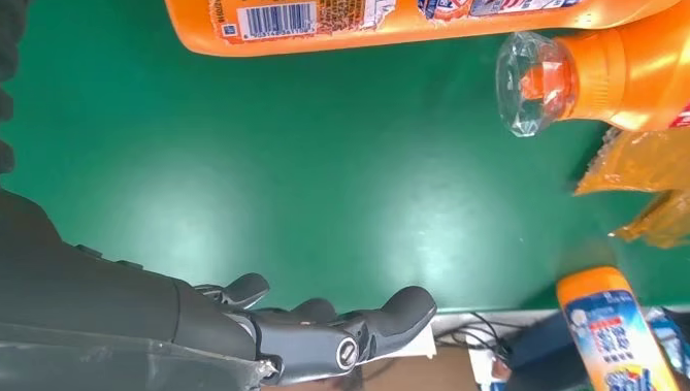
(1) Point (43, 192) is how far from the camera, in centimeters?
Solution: Approximately 37.7cm.
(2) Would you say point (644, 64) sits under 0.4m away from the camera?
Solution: yep
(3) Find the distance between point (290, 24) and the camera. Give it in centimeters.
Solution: Close to 19.4cm.
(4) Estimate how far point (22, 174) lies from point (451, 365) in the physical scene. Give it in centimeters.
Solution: Just about 73.6cm.
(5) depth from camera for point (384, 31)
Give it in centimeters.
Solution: 20.7cm or so.
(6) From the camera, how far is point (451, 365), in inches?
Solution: Looks like 32.3in.
